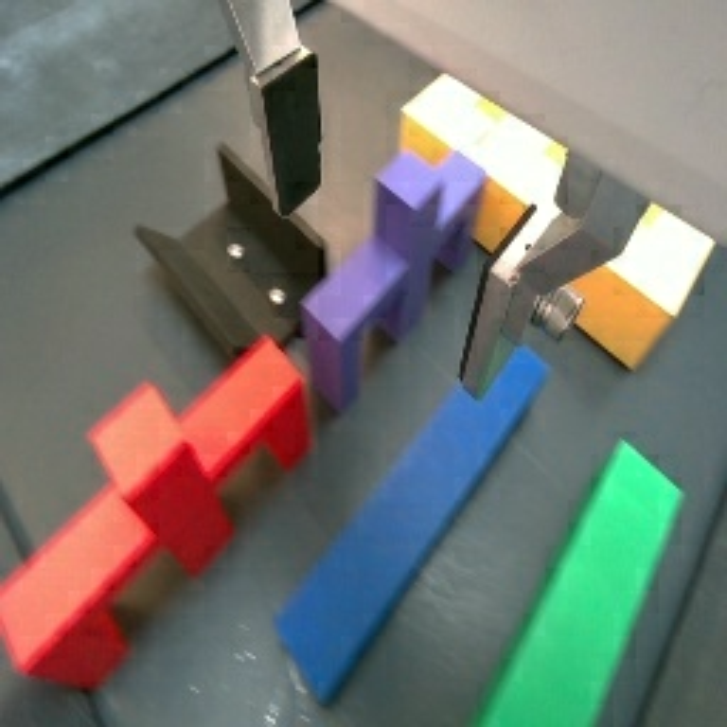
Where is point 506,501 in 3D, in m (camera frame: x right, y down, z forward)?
(0.098, 0.067, 0.285)

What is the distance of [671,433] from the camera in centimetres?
30.7

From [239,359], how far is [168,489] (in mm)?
134

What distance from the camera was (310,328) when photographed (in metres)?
0.273

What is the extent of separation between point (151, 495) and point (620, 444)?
25.7 centimetres

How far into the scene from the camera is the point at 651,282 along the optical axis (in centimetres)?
29.3

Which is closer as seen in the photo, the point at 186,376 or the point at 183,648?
the point at 183,648

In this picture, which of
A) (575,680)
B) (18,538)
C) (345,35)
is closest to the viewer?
(575,680)

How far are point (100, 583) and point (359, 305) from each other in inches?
6.59

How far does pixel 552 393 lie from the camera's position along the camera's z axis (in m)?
0.319

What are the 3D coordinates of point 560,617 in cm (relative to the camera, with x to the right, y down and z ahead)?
(10.4, 9.6, 22.2)

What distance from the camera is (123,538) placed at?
205 mm

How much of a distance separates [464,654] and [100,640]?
7.50 inches

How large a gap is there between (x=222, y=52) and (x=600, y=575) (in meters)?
0.502

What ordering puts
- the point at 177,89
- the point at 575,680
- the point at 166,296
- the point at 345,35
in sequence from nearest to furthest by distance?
1. the point at 575,680
2. the point at 166,296
3. the point at 177,89
4. the point at 345,35

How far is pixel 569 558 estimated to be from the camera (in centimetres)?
23.4

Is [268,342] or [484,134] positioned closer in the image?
[268,342]

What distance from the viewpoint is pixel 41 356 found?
324 millimetres

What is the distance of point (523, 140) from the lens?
1.166 feet

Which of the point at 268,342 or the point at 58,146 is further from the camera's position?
the point at 58,146

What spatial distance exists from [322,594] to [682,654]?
19.6 cm

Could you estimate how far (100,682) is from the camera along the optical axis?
237 mm

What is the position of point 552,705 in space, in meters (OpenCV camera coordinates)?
(0.092, 0.121, 0.206)
